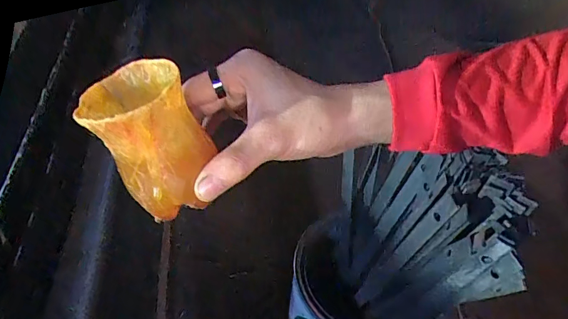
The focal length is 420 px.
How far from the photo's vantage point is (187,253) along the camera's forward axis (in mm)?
671

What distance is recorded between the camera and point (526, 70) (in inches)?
11.44

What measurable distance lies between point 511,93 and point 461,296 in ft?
0.544

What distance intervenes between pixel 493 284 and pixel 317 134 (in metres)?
0.182

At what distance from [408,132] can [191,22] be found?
23.9 cm

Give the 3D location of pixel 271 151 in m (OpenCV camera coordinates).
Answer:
(-0.007, -0.005, 0.255)

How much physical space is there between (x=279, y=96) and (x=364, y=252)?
0.837ft

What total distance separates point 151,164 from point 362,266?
302mm

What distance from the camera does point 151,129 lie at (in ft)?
0.716

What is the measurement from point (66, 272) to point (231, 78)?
0.828 ft

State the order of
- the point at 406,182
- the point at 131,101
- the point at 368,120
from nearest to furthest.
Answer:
the point at 131,101, the point at 368,120, the point at 406,182

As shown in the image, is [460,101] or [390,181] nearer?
[460,101]

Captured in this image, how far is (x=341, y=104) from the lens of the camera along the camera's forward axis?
275 mm

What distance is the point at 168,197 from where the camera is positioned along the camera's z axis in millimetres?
243

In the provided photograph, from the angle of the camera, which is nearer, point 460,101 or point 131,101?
point 131,101

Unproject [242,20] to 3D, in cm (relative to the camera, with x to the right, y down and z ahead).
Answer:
(-3.5, -11.6, 34.8)

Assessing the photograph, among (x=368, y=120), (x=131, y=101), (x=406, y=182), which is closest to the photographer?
(x=131, y=101)

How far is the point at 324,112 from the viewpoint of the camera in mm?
266

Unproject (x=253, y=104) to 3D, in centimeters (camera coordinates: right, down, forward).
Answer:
(-1.9, -3.5, 26.6)

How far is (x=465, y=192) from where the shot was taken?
333 millimetres

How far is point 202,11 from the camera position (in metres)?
0.380

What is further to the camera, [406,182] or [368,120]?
[406,182]

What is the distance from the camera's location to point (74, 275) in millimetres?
383
